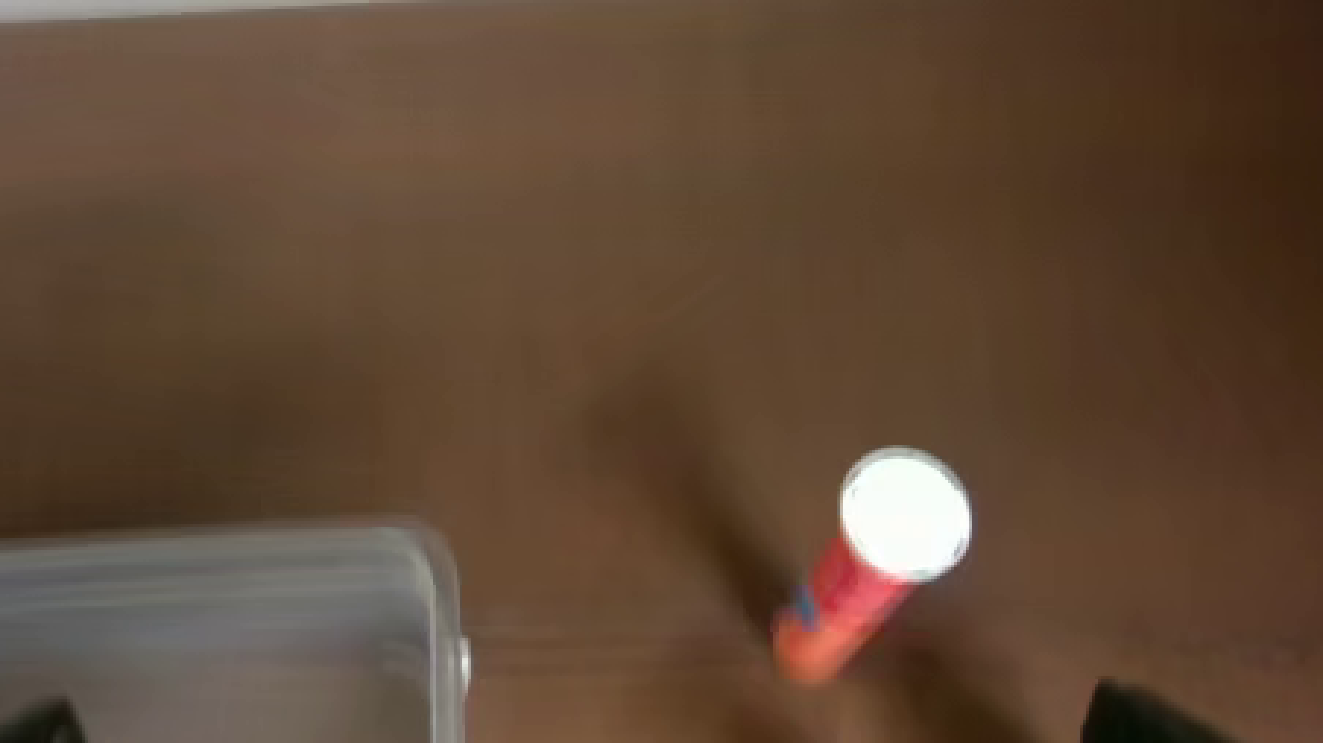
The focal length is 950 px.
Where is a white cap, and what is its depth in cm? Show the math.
Location: (902, 495)
Edges: (905, 449), (905, 580)
Apparent size = 580 - 449 = 131 px
Physical size ≈ 3.6 cm
Depth = focal length × physical size / apparent size = 950 × 3.6 / 131 = 26.1 cm
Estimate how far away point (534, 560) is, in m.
0.398
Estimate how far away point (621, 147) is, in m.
0.520
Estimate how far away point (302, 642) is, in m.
0.384
